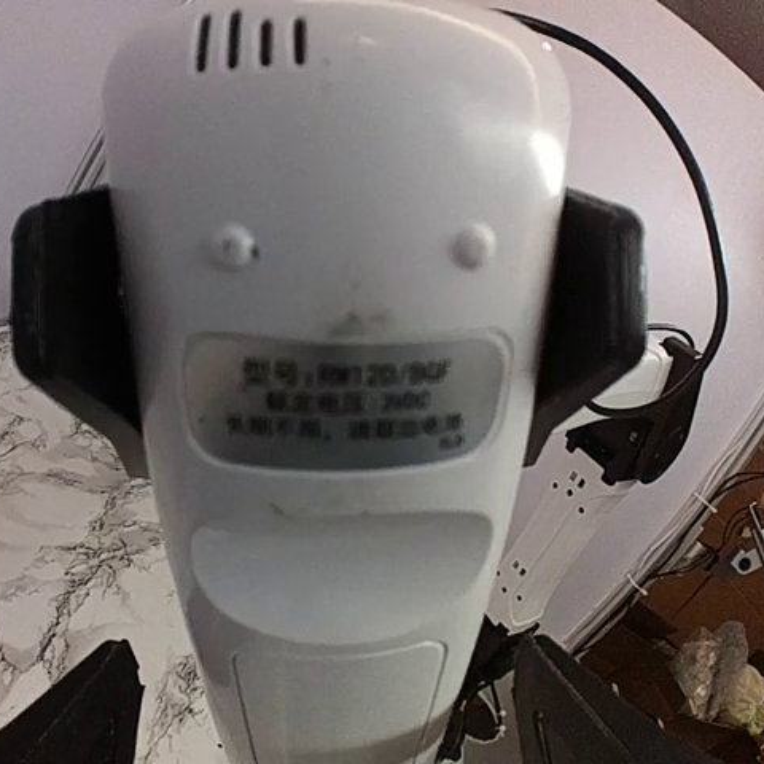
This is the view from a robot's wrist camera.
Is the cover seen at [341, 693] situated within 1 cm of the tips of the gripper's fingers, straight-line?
No

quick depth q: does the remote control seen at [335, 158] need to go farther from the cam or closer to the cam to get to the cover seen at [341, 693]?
Farther

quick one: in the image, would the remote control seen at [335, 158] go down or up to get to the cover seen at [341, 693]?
Down

